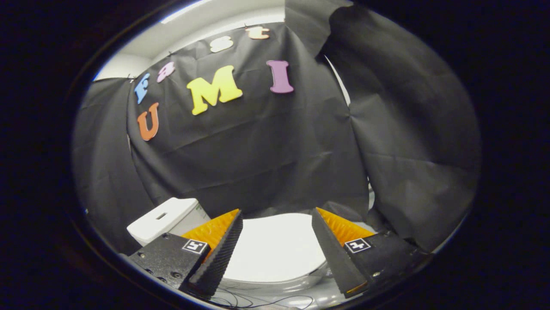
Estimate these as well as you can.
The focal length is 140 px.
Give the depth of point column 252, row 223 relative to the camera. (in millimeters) I'd say 501 mm.
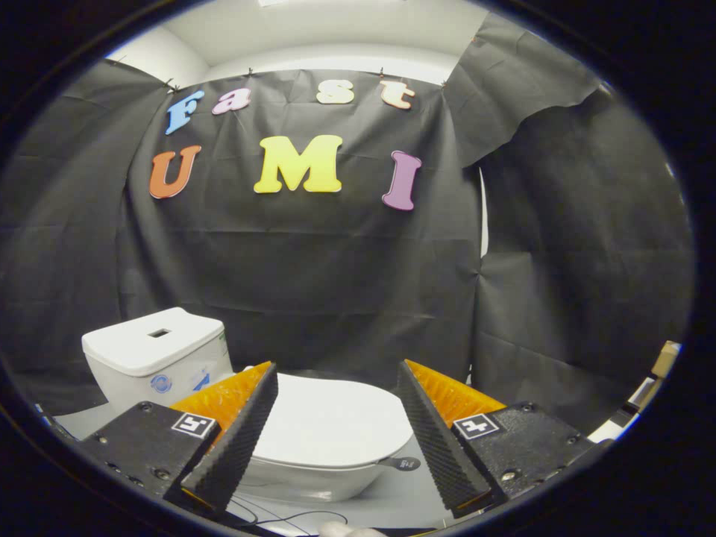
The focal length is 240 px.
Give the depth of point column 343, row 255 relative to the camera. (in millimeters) I'd say 1014 mm.
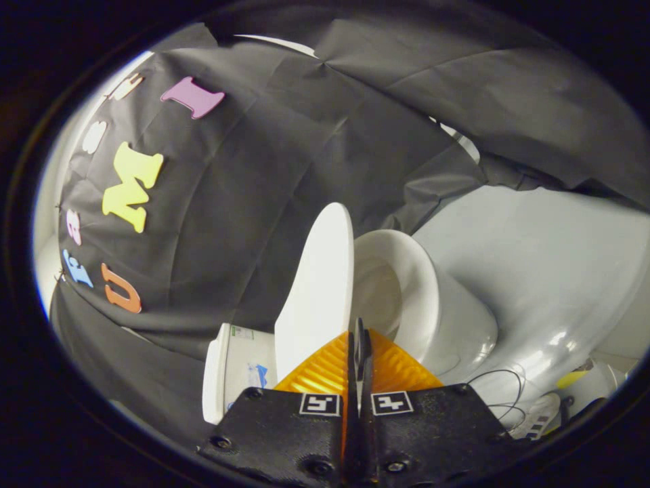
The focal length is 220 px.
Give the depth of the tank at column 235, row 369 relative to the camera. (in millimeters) I'd say 415 mm.
